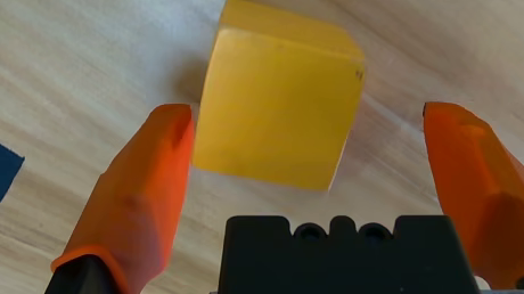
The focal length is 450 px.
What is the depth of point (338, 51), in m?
0.113
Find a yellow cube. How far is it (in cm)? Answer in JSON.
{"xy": [280, 109], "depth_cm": 11.4}
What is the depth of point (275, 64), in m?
0.111
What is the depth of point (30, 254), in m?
0.171
